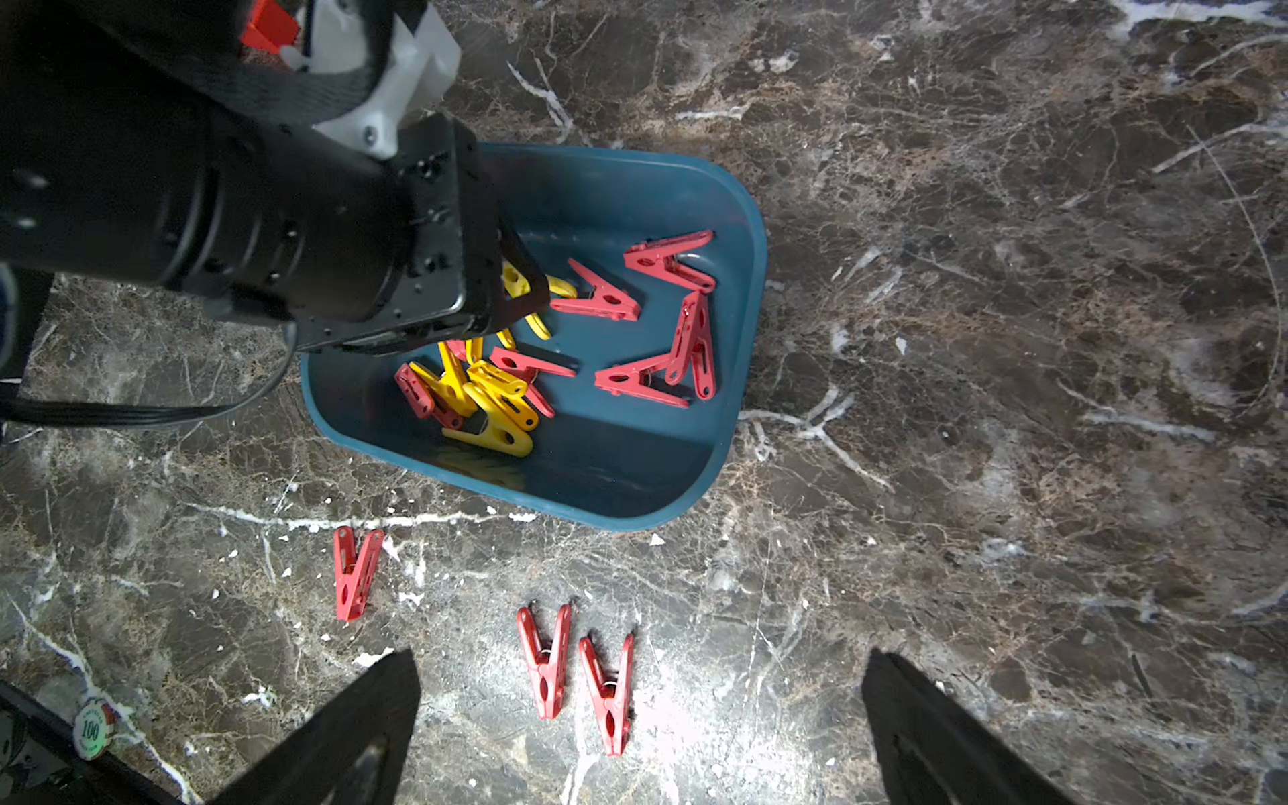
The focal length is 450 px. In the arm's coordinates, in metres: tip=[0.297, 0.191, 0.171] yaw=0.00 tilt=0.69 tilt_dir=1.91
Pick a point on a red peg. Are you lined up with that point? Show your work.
Red peg: pixel (610, 702)
Spot straight below the gripper: (717, 568)
Gap right in the picture ≈ -0.057 m
Gap up in the picture ≈ -0.065 m
Picture right, in the arm's axes = (cos(yaw), sin(yaw)) = (cos(0.00), sin(0.00)) = (1.000, 0.000)
Picture up, in the arm's axes = (-sin(yaw), cos(yaw)) = (0.000, 1.000)
Move = gap right · picture right + gap up · picture up = -0.057 · (1.000, 0.000) + (-0.065) · (0.000, 1.000) = (-0.057, -0.065) m
Target = tip + move = (0.297, 0.191) + (-0.057, -0.065) = (0.240, 0.126) m
Distance to move = √((-0.057)² + (-0.065)²) = 0.086 m
Lined up (within 0.02 m)? 0.086 ≥ 0.02, so no
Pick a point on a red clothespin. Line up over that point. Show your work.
Red clothespin: pixel (651, 258)
Spot straight below the gripper: (717, 568)
Gap right in the picture ≈ -0.033 m
Gap up in the picture ≈ 0.163 m
Picture right, in the arm's axes = (cos(yaw), sin(yaw)) = (cos(0.00), sin(0.00)) = (1.000, 0.000)
Picture up, in the arm's axes = (-sin(yaw), cos(yaw)) = (0.000, 1.000)
Move = gap right · picture right + gap up · picture up = -0.033 · (1.000, 0.000) + 0.163 · (0.000, 1.000) = (-0.033, 0.163) m
Target = tip + move = (0.297, 0.191) + (-0.033, 0.163) = (0.264, 0.354) m
Distance to move = √((-0.033)² + 0.163²) = 0.166 m
Lined up before moving (within 0.02 m)? 0.166 ≥ 0.02, so no
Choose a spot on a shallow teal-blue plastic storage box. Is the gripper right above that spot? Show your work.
Shallow teal-blue plastic storage box: pixel (624, 462)
Spot straight below the gripper: (717, 568)
Gap right in the picture ≈ -0.053 m
Gap up in the picture ≈ 0.054 m
Picture right, in the arm's axes = (cos(yaw), sin(yaw)) = (cos(0.00), sin(0.00)) = (1.000, 0.000)
Picture up, in the arm's axes = (-sin(yaw), cos(yaw)) = (0.000, 1.000)
Move = gap right · picture right + gap up · picture up = -0.053 · (1.000, 0.000) + 0.054 · (0.000, 1.000) = (-0.053, 0.054) m
Target = tip + move = (0.297, 0.191) + (-0.053, 0.054) = (0.244, 0.245) m
Distance to move = √((-0.053)² + 0.054²) = 0.076 m
Lined up (within 0.02 m)? 0.076 ≥ 0.02, so no
